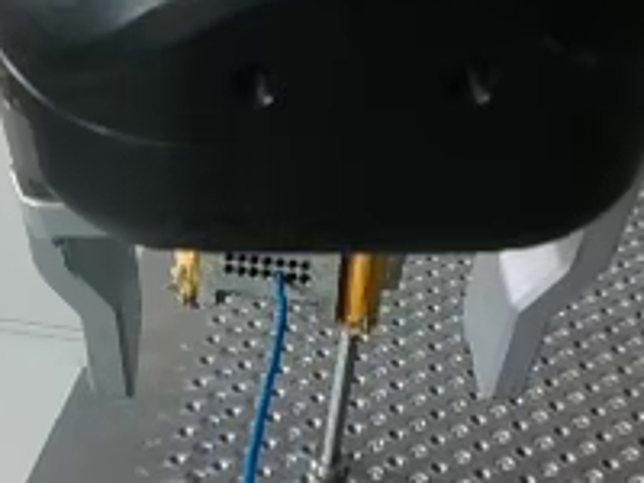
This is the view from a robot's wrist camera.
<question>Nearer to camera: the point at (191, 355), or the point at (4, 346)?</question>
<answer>point at (191, 355)</answer>
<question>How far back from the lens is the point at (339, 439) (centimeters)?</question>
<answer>43.5</answer>
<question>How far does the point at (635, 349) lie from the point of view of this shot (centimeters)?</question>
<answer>56.1</answer>
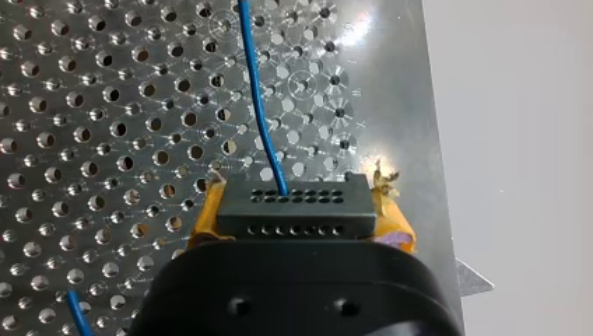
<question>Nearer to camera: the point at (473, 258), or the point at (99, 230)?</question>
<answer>point at (99, 230)</answer>
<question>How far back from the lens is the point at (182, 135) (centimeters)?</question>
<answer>24.6</answer>
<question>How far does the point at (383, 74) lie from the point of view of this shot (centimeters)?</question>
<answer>25.9</answer>
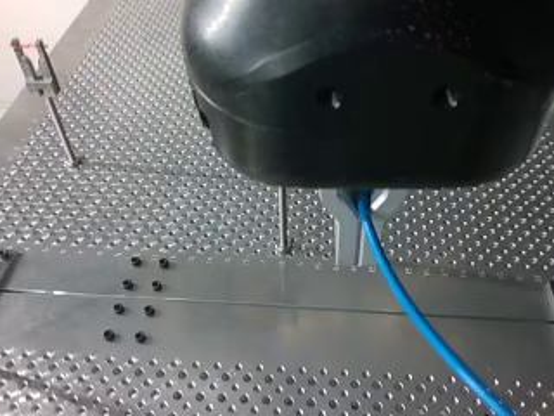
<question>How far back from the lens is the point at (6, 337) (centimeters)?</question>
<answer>52.5</answer>
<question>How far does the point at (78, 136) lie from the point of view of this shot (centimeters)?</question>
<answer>73.6</answer>
